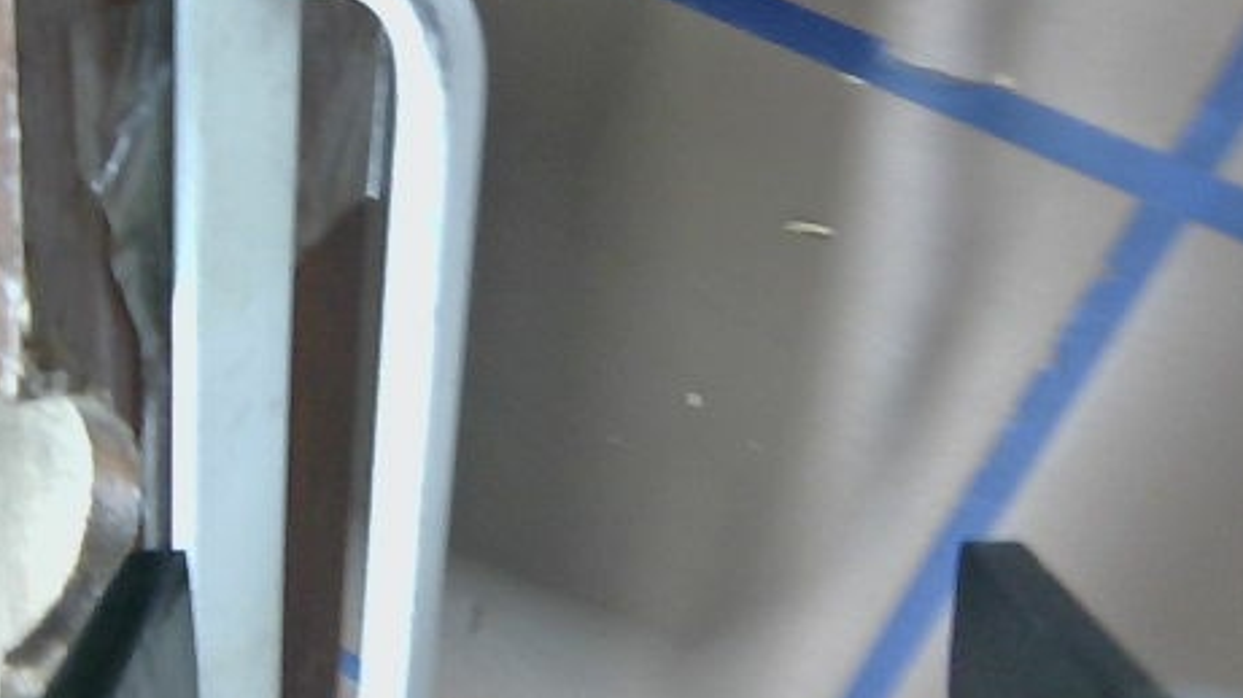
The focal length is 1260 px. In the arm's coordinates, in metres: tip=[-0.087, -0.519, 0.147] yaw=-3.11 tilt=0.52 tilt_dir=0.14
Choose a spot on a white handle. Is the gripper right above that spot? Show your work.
White handle: pixel (432, 429)
Spot straight below the gripper: (869, 286)
Error right in the image ≈ -0.021 m
Error up in the image ≈ 0.015 m (measured in the arm's xy plane; from this camera angle, the point appears below the landing spot)
Image right, in the arm's axes = (cos(yaw), sin(yaw)) = (cos(-3.11), sin(-3.11)) = (-1.000, -0.032)
Image up, in the arm's axes = (-sin(yaw), cos(yaw)) = (0.032, -1.000)
Move = error right × image right + error up × image up = -0.021 × (-1.000, -0.032) + 0.015 × (0.032, -1.000) = (0.021, -0.014) m
New position = tip + move = (-0.087, -0.519) + (0.021, -0.014) = (-0.066, -0.533) m
Distance to move = √(0.021² + (-0.014)²) = 0.025 m
Lined up (within 0.02 m)? 0.025 ≥ 0.02, so no
